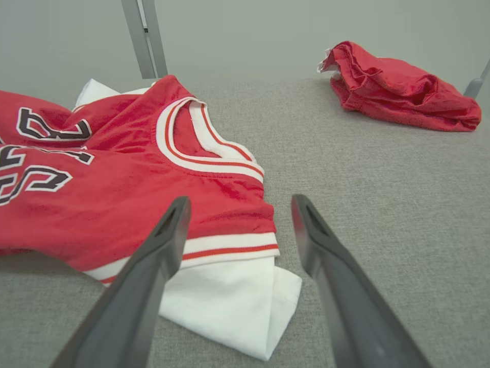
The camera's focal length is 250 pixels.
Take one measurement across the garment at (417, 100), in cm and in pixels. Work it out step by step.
Actual size ≈ 20.5 cm
Edges: (318, 64), (478, 123)
Size in pixels = √((478 − 318)² + (123 − 64)²) = 171 px
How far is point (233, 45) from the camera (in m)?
0.691
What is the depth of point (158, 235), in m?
0.087
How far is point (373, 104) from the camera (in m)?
0.277
